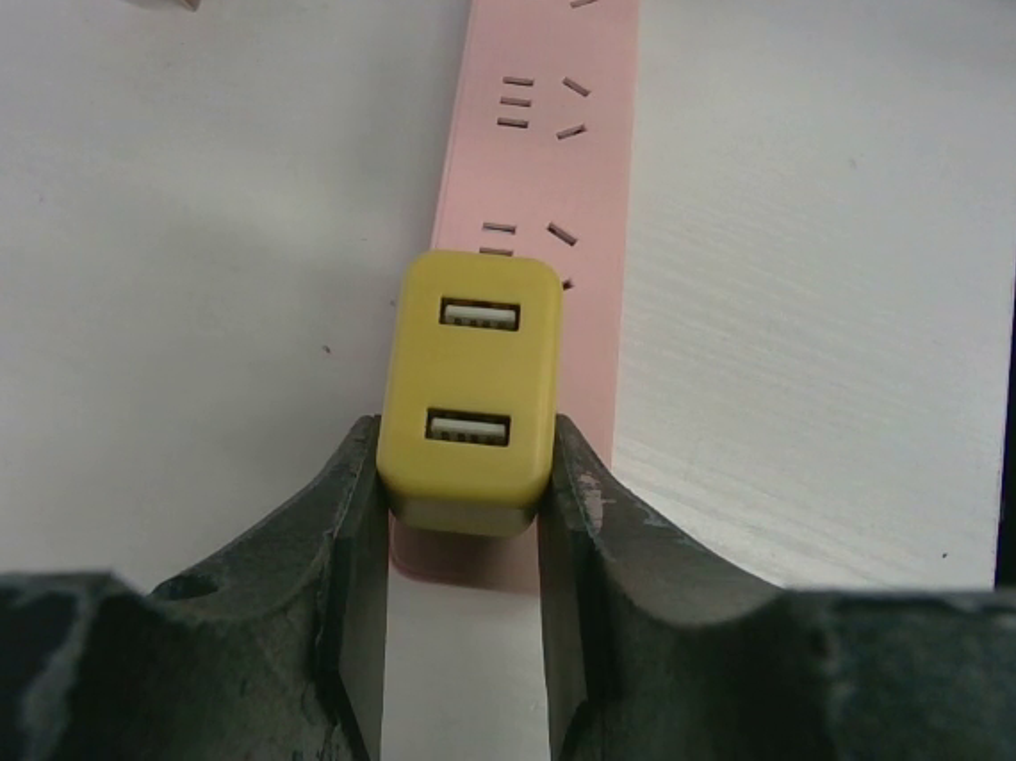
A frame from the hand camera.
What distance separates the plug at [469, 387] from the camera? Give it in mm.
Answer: 114
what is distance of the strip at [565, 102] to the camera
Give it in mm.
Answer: 188
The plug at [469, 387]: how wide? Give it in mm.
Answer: 25
